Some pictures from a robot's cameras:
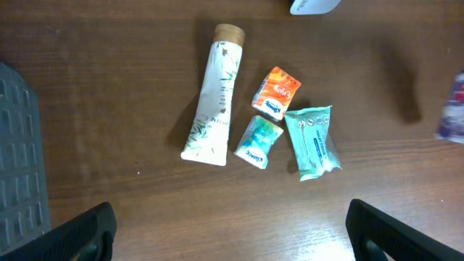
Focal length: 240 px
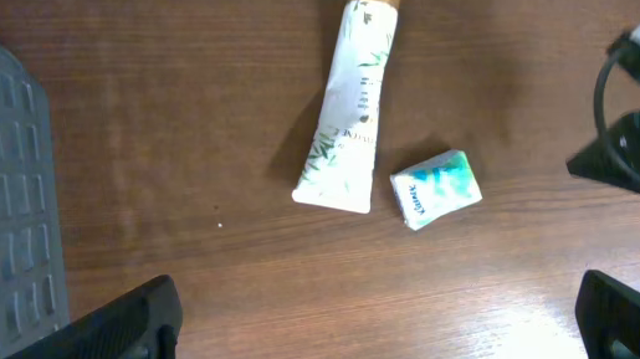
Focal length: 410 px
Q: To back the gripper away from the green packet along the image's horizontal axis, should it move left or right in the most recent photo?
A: left
